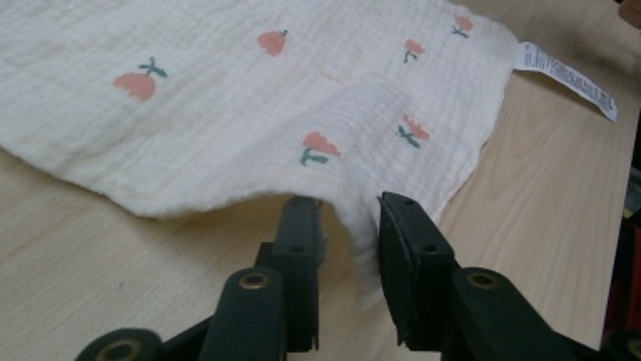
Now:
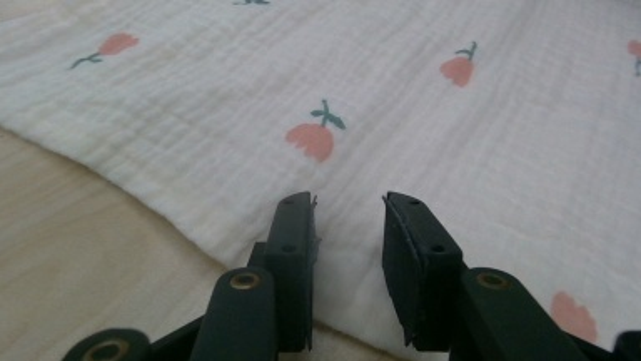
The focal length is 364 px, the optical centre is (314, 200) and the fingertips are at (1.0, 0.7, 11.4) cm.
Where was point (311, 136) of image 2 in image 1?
[136, 82]
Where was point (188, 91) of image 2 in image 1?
[18, 40]
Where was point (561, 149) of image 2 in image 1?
[339, 108]
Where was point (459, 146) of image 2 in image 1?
[263, 101]
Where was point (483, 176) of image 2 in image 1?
[279, 126]
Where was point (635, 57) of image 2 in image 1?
[407, 50]
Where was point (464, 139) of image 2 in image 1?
[267, 95]
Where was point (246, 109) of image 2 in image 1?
[78, 60]
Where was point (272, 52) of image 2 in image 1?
[108, 16]
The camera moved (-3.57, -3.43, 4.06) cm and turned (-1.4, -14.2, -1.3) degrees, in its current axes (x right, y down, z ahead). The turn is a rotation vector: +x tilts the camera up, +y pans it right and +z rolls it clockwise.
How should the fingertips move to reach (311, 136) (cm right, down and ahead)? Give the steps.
Match in image 1: (136, 82)
Lens distortion: small
With the camera's turn undone = (136, 82) rotated by (1.4, 14.2, 1.3) degrees = (239, 79)
Parallax in x = 239 - 311 = -72 px
Pixels from centre = 239 - 314 = -75 px
Depth = (focal length * move right - pixels from centre * move ahead) / parallax = (364 * (-3.57) - (-75) * 4.06) / (-72) = (-1299.48 - (-304.5)) / (-72) = -994.98 / (-72) = 13.8 cm
Right of the camera = (x - centre x) * depth / focal length = (311 - 314) * 13.8 / 364 = -0.1 cm
Down from the camera = (y - centre y) * depth / focal length = (136 - 200) * 13.8 / 364 = -2.4 cm
From the fingertips = (right, down, depth) - fingertips = (-0.1, -2.4, 13.8) - (1.0, 0.7, 11.4) = (-1.1, -3.1, 2.4) cm
Between the fingers? no
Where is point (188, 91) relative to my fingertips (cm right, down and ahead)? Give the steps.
Match in image 1: (18, 40)
Lens distortion: small
With the camera's turn undone = (18, 40) rotated by (1.4, 14.2, 1.3) degrees = (146, 48)
Parallax in y = 48 - 91 = -43 px
Pixels from centre = 48 - 200 = -152 px
Depth = (focal length * move down - pixels from centre * move ahead) / parallax = (364 * (-3.43) - (-152) * 4.06) / (-43) = (-1248.52 - (-617.12)) / (-43) = -631.4 / (-43) = 14.7 cm
Right of the camera = (x - centre x) * depth / focal length = (188 - 314) * 14.7 / 364 = -5.1 cm
Down from the camera = (y - centre y) * depth / focal length = (91 - 200) * 14.7 / 364 = -4.4 cm
From the fingertips = (right, down, depth) - fingertips = (-5.1, -4.4, 14.7) - (1.0, 0.7, 11.4) = (-6.1, -5.1, 3.3) cm
Between the fingers? no
